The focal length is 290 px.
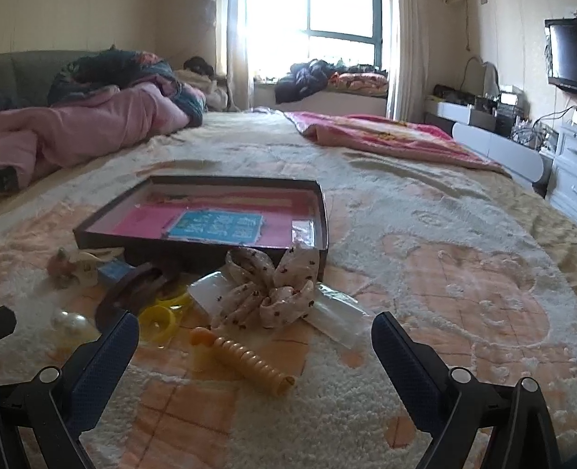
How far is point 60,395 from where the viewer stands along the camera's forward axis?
48 millimetres

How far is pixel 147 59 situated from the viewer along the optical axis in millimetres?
1177

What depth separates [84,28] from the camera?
1319mm

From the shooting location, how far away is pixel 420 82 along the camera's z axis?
8.066 ft

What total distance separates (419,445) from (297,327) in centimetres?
13.7

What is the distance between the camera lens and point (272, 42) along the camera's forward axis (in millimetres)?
2831

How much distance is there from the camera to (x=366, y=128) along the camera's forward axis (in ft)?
3.798

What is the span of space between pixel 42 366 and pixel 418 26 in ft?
11.099

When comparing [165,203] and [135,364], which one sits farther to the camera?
[165,203]

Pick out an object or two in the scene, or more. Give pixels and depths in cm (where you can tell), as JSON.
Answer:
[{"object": "yellow ring", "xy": [161, 320]}, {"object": "dotted fabric bow", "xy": [272, 283], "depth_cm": 23.4}, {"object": "ribbed orange hair clip", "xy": [247, 360], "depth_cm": 17.5}]

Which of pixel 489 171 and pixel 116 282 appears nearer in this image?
pixel 116 282

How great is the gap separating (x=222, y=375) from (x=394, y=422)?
0.409 ft

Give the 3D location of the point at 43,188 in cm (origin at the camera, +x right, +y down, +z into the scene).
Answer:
(-60.9, -11.8, 51.4)

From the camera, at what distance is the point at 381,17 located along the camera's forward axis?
8.760ft

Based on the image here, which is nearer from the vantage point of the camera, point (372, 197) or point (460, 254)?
point (460, 254)

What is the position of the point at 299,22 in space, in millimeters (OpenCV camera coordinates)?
(220, -2549, 2759)

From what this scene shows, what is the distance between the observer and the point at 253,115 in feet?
5.300

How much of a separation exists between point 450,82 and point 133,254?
337.6 centimetres
